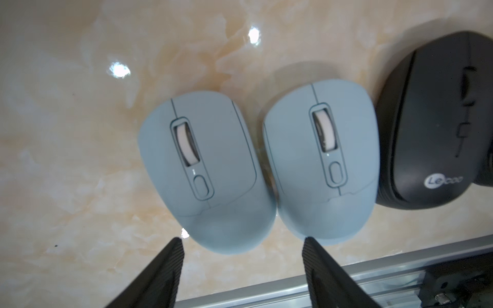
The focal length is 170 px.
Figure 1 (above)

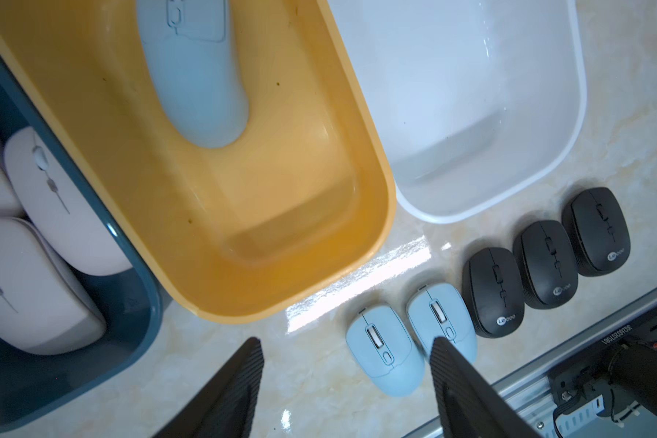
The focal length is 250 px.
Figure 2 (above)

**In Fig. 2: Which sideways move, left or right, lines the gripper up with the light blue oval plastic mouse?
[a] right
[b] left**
[b] left

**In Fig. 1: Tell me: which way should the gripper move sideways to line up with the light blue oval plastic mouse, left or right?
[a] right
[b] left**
[a] right

